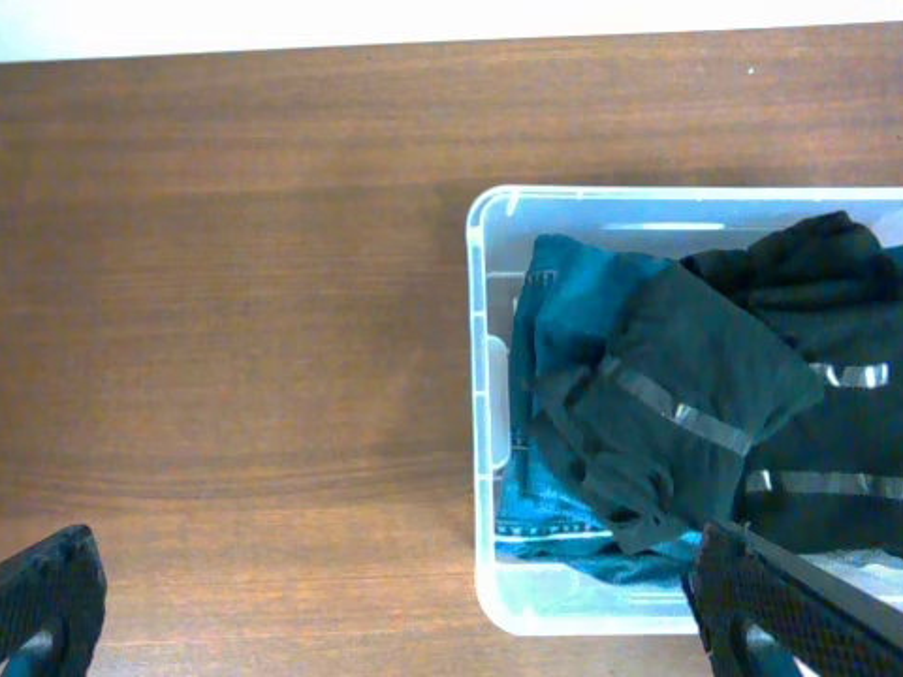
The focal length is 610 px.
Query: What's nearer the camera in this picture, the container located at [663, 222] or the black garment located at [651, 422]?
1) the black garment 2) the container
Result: 1
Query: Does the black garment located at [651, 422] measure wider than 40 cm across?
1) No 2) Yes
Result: 1
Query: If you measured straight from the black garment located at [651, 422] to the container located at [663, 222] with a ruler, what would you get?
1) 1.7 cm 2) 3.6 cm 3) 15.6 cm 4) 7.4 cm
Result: 3
